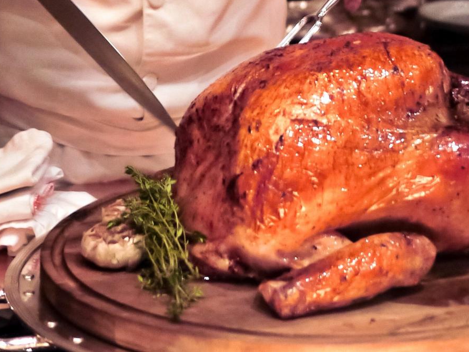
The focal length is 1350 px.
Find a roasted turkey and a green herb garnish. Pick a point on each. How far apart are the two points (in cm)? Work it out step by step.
Roasted turkey: pixel (356, 168), depth ≈ 121.7 cm
Green herb garnish: pixel (162, 241), depth ≈ 122.0 cm
Gap in the image plane ≈ 18.6 cm
Depth gap = 122.0 - 121.7 = 0.3 cm
Total distance = √(gap in the image plane² + depth gap²) = √(18.6² + 0.3²) = 18.6 cm
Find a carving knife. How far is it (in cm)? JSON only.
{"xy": [77, 24], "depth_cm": 133.8}
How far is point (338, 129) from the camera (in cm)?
122.5
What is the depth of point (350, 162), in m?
1.217
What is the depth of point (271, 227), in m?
1.192
